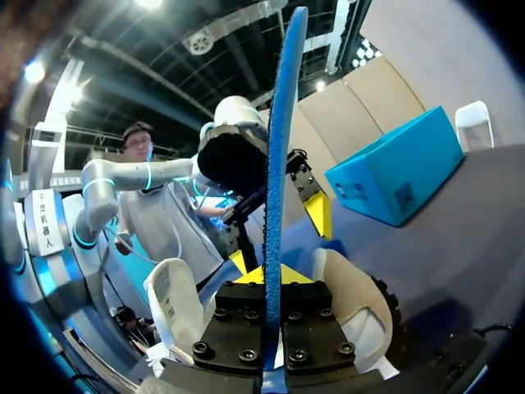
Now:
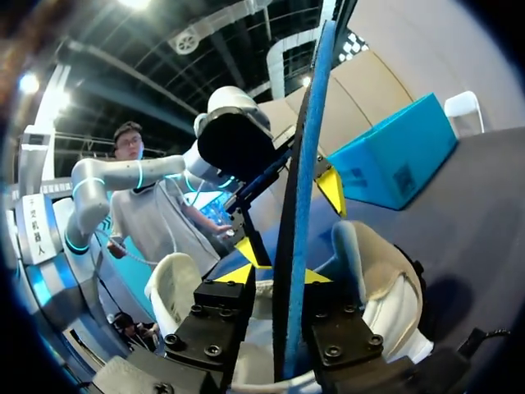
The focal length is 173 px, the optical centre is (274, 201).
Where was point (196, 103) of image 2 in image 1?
[209, 104]
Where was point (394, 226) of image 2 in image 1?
[389, 243]
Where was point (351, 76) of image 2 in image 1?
[364, 83]
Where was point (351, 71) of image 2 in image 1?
[364, 77]
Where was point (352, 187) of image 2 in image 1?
[354, 200]
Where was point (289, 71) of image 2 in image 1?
[303, 74]
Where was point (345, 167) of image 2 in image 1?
[347, 180]
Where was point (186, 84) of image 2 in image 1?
[200, 84]
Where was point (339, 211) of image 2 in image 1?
[321, 235]
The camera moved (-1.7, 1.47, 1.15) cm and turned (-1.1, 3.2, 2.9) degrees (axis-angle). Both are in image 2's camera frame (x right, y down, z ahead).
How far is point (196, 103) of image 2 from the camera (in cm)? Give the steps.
In image 1: (209, 104)
Lens distortion: too large to triangulate
Depth by eye ≈ 423.7 cm
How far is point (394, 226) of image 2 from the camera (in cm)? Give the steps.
In image 1: (389, 243)
Lens distortion: too large to triangulate
Depth by eye ≈ 22.9 cm
